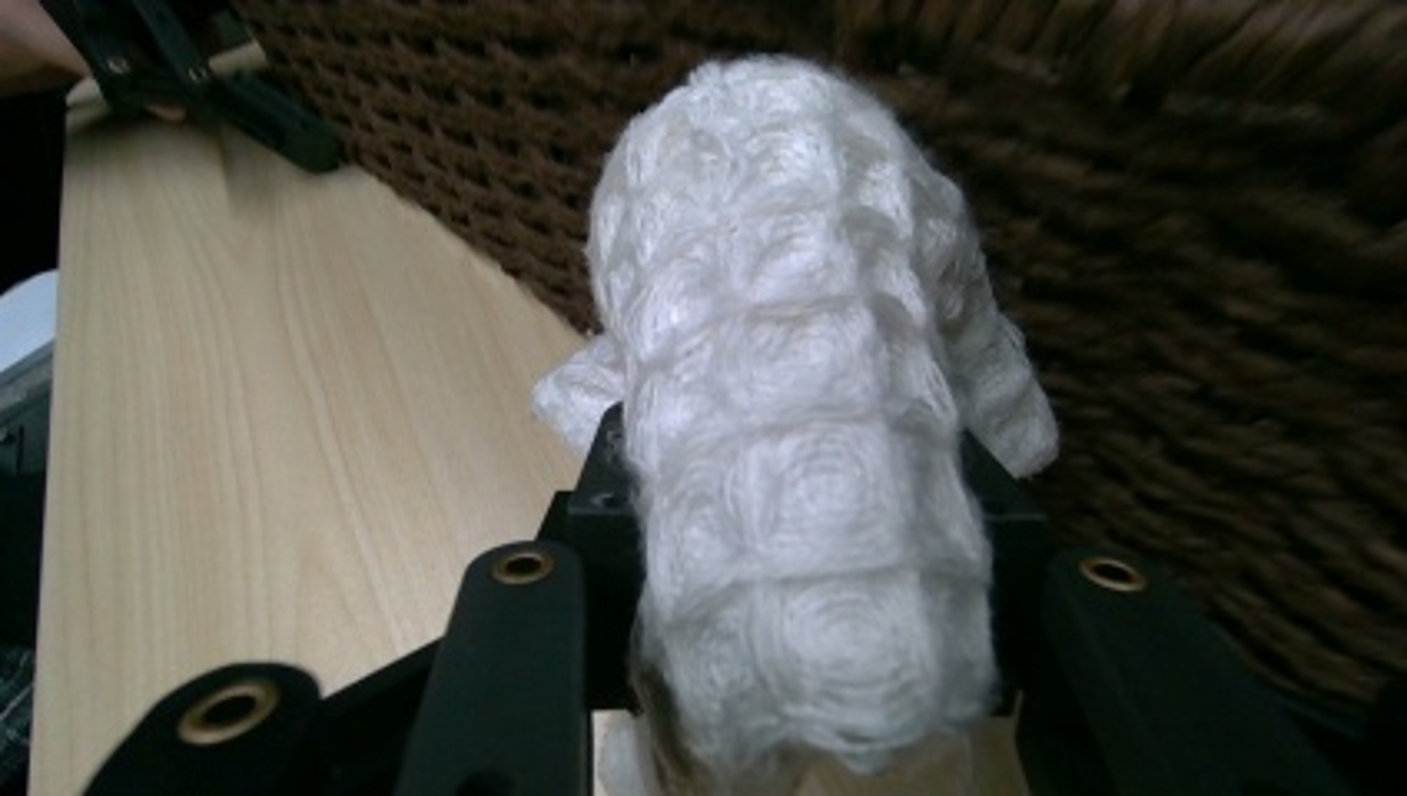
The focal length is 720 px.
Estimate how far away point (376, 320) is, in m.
0.236
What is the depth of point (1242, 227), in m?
0.069
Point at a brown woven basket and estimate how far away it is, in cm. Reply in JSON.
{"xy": [1166, 137], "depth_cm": 6.8}
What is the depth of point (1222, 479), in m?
0.091
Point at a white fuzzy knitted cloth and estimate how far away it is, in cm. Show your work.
Position in the image: (804, 353)
Edge pixels: (671, 93), (919, 737)
Span in the image = √((919 − 671)² + (737 − 93)²) = 690 px
Actual span ≈ 6.7 cm
Distance = focal length × actual span / span in the image = 720 × 6.7 / 690 = 7.0 cm
